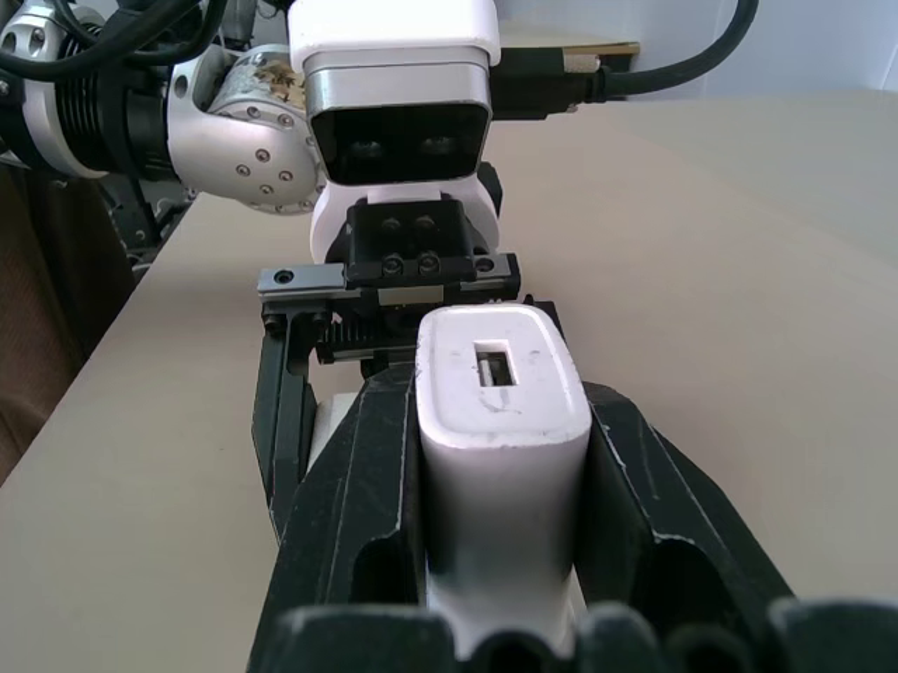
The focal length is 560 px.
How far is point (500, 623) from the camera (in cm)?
8.5
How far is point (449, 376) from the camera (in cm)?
7.8
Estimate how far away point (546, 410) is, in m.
0.072
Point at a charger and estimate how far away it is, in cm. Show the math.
Position in the image: (501, 422)
Opposite edges: (427, 478), (580, 478)
Apparent size = 580 - 427 = 153 px
Real size ≈ 2.0 cm
Depth = focal length × real size / apparent size = 560 × 2.0 / 153 = 7.3 cm
